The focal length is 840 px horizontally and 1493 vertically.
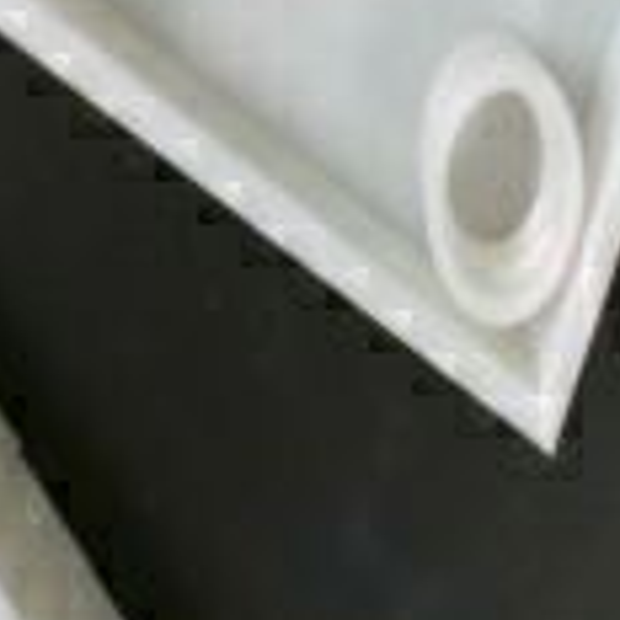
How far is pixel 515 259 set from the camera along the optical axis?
0.193 m

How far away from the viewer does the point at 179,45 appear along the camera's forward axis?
0.205m

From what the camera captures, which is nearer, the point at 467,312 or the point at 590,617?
the point at 467,312

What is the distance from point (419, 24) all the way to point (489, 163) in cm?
2.6

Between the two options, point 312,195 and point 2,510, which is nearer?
point 312,195

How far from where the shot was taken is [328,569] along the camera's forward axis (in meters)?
0.228

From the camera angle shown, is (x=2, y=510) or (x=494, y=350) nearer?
(x=494, y=350)

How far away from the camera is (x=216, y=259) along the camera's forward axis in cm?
21.4

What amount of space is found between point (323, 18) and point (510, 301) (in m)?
0.059

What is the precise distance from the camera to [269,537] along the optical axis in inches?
8.93

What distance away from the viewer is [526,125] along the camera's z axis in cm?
20.2

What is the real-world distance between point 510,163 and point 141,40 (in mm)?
90

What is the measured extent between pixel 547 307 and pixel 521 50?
32 mm

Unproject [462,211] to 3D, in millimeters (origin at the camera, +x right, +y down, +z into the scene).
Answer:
(38, -14, 207)

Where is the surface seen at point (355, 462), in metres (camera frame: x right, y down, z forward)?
(0.012, 0.023, 0.222)

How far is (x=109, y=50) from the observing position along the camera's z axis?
0.185 m

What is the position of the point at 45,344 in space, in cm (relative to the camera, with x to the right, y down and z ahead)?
(-6.8, 0.5, 22.1)

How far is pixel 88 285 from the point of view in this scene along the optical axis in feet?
0.712

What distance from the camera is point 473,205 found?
20.7 cm

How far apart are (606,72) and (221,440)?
109 millimetres

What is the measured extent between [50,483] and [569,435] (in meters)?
0.137
